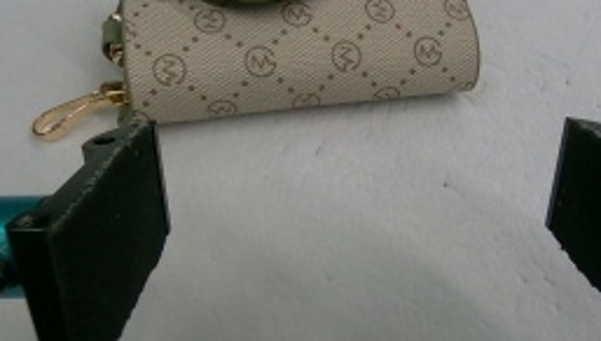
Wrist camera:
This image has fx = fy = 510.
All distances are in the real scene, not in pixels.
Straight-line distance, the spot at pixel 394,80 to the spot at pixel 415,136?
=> 1.8 centimeters
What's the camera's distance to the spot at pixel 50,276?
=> 6.8 centimeters
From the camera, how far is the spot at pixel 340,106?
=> 15.7 centimeters
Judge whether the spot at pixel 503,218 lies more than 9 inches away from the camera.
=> no
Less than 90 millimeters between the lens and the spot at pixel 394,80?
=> no
